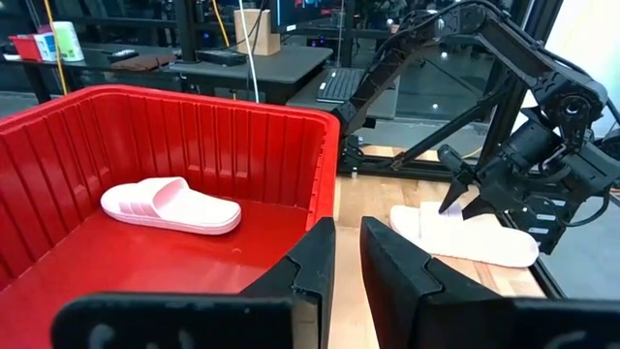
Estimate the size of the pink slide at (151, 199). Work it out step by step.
Actual size ~ 24.4 cm
Endpoints: (103, 192), (240, 213)
Size in pixels = sqrt((240 - 103)**2 + (213 - 192)**2) = 139 px
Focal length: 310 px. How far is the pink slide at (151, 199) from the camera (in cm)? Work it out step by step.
Distance from the camera = focal length * actual size / size in pixels = 310 * 24.4 / 139 = 54.4 cm
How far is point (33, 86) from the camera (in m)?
2.40
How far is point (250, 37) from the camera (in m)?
1.18
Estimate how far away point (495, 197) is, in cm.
48.6
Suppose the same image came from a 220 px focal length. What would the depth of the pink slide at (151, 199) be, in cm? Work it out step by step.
Distance from the camera = focal length * actual size / size in pixels = 220 * 24.4 / 139 = 38.6 cm
